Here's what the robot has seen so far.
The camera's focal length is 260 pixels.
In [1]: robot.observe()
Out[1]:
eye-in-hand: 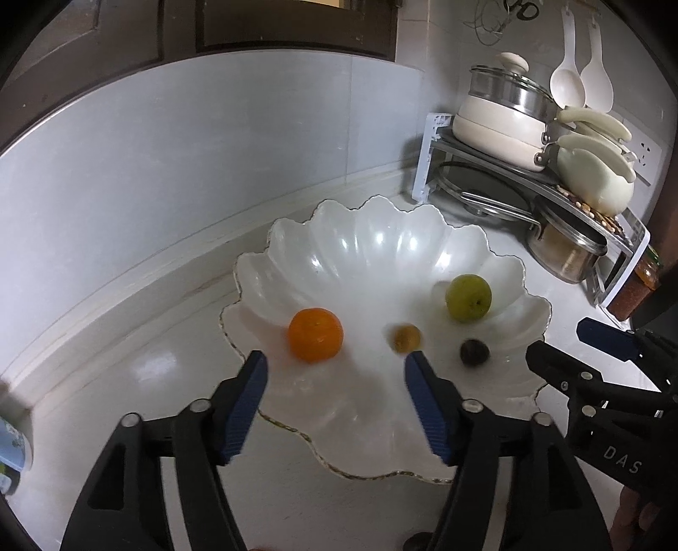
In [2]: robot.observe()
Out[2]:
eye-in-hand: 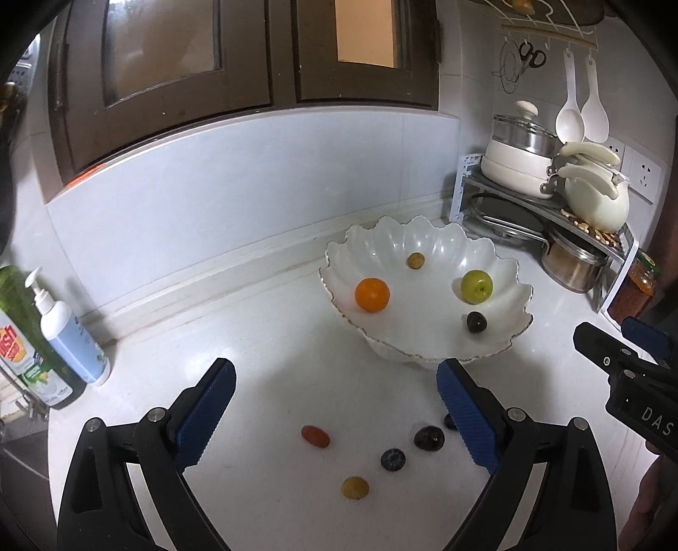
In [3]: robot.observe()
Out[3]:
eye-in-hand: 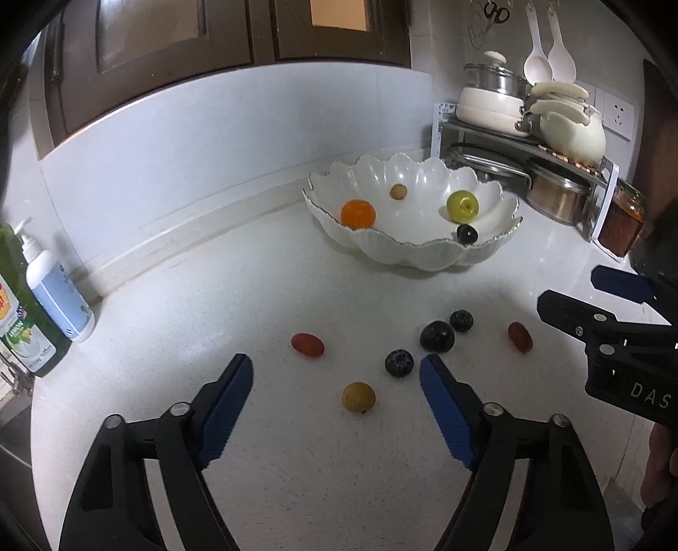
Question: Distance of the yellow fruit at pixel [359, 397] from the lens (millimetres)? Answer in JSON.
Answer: {"answer_mm": 163}

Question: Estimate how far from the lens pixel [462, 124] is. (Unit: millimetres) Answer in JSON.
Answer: {"answer_mm": 410}

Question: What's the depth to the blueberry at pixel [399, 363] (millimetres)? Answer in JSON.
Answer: {"answer_mm": 186}

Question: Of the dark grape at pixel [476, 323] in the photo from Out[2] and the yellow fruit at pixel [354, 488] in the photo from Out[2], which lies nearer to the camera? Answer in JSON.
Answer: {"answer": "yellow fruit"}

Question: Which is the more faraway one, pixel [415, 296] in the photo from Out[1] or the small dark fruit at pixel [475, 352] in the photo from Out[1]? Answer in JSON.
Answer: {"answer": "pixel [415, 296] in the photo from Out[1]"}

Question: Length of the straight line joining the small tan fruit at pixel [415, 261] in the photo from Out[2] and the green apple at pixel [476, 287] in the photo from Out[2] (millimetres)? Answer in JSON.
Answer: {"answer_mm": 112}

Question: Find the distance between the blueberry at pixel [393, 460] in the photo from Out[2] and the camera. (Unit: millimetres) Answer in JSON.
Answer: {"answer_mm": 189}

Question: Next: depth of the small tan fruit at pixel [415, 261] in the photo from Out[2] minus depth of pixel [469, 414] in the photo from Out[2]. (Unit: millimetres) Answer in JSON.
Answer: {"answer_mm": 324}

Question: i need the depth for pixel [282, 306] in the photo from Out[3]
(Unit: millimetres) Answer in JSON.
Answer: {"answer_mm": 255}

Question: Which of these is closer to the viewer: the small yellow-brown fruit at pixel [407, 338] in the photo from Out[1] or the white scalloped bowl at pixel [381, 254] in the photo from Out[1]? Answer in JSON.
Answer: {"answer": "small yellow-brown fruit"}

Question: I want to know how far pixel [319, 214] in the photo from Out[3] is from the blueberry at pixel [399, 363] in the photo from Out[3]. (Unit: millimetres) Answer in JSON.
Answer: {"answer_mm": 162}

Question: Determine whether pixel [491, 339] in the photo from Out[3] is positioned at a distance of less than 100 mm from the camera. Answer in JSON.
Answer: {"answer": false}

